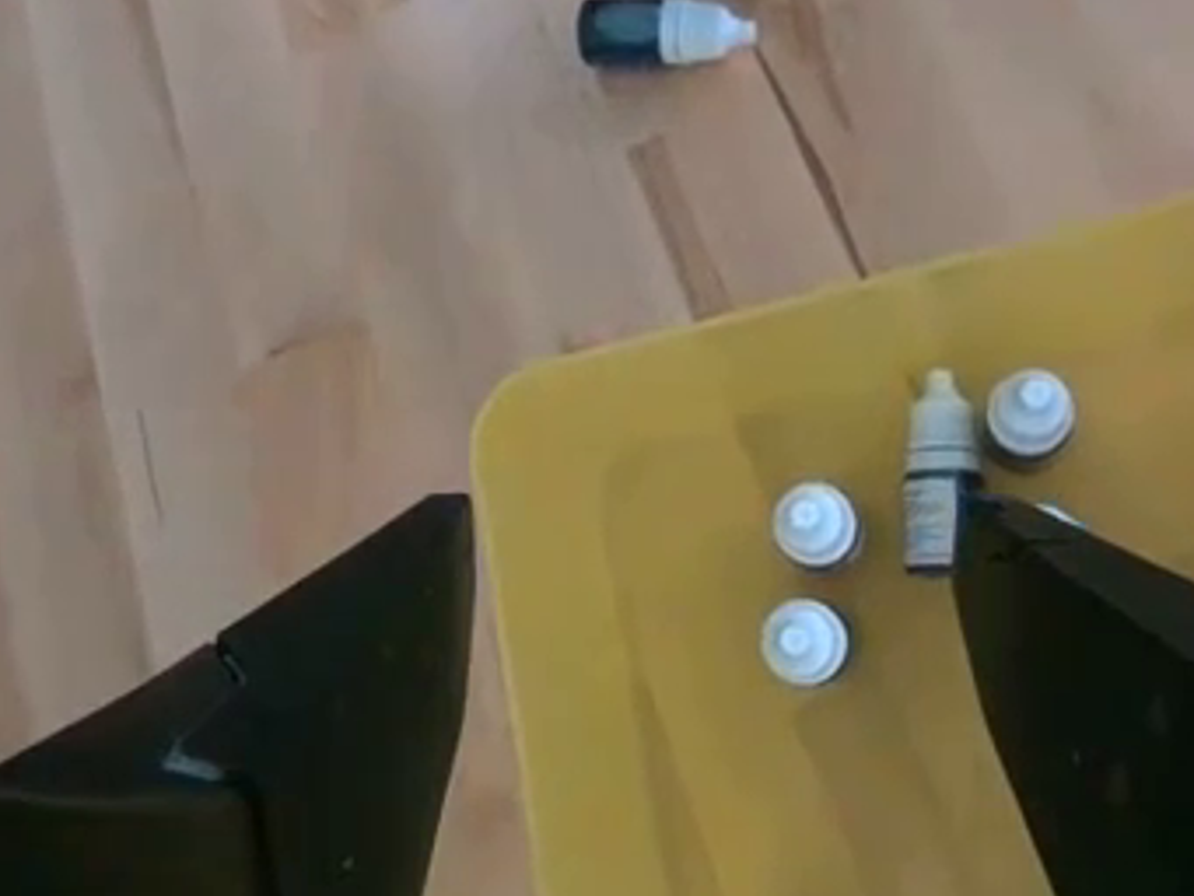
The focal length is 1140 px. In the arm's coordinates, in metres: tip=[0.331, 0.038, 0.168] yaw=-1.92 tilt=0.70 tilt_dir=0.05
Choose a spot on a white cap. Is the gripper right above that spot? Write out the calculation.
White cap: at (803, 631)
Where the gripper would land: (908, 631)
Gap right in the picture ≈ -0.018 m
Gap up in the picture ≈ -0.001 m
Picture right, in the arm's axes = (cos(yaw), sin(yaw)) = (cos(-1.92), sin(-1.92)) = (-0.342, -0.940)
Picture up, in the arm's axes = (-sin(yaw), cos(yaw)) = (0.940, -0.342)
Move = gap right * picture right + gap up * picture up = -0.018 * (-0.342, -0.940) + (-0.001) * (0.940, -0.342) = (0.005, 0.017) m
Target = tip + move = (0.331, 0.038) + (0.005, 0.017) = (0.336, 0.055) m
Distance to move = sqrt(0.005^2 + 0.017^2) = 0.018 m
Lined up (within 0.02 m)? 0.018 < 0.02, so yes
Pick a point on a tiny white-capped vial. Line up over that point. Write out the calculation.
Tiny white-capped vial: at (1031, 400)
Where the gripper would land: (908, 631)
Gap right in the picture ≈ 0.031 m
Gap up in the picture ≈ 0.045 m
Picture right, in the arm's axes = (cos(yaw), sin(yaw)) = (cos(-1.92), sin(-1.92)) = (-0.342, -0.940)
Picture up, in the arm's axes = (-sin(yaw), cos(yaw)) = (0.940, -0.342)
Move = gap right * picture right + gap up * picture up = 0.031 * (-0.342, -0.940) + 0.045 * (0.940, -0.342) = (0.032, -0.045) m
Target = tip + move = (0.331, 0.038) + (0.032, -0.045) = (0.363, -0.007) m
Distance to move = sqrt(0.032^2 + (-0.045)^2) = 0.055 m
Lined up to begin with (within 0.02 m)? 0.055 >= 0.02, so no
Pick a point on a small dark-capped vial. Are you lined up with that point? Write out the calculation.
Small dark-capped vial: at (642, 33)
Where the gripper would land: (908, 631)
Gap right in the picture ≈ -0.058 m
Gap up in the picture ≈ 0.159 m
Picture right, in the arm's axes = (cos(yaw), sin(yaw)) = (cos(-1.92), sin(-1.92)) = (-0.342, -0.940)
Picture up, in the arm's axes = (-sin(yaw), cos(yaw)) = (0.940, -0.342)
Move = gap right * picture right + gap up * picture up = -0.058 * (-0.342, -0.940) + 0.159 * (0.940, -0.342) = (0.169, 0.000) m
Target = tip + move = (0.331, 0.038) + (0.169, 0.000) = (0.500, 0.038) m
Distance to move = sqrt(0.169^2 + 0.000^2) = 0.169 m
Lined up (within 0.02 m)? 0.169 >= 0.02, so no
